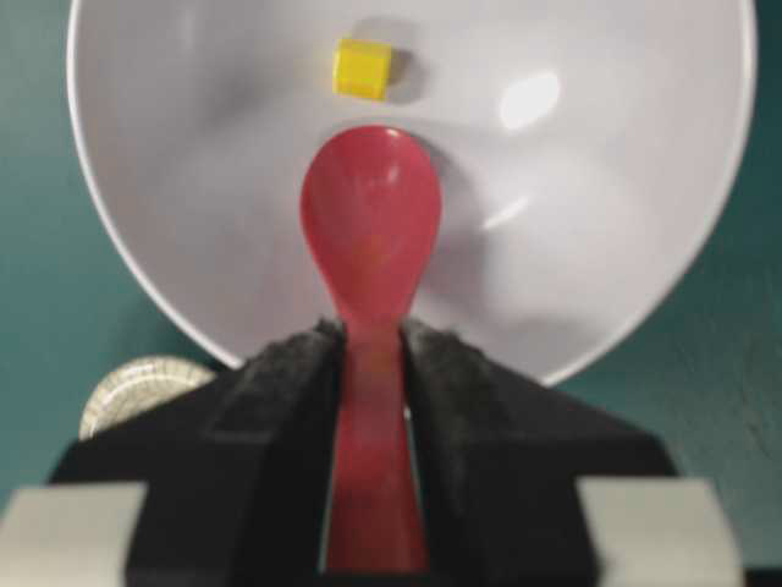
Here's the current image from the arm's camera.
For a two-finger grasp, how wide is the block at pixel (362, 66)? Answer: About 16 mm
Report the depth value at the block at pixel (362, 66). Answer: About 224 mm
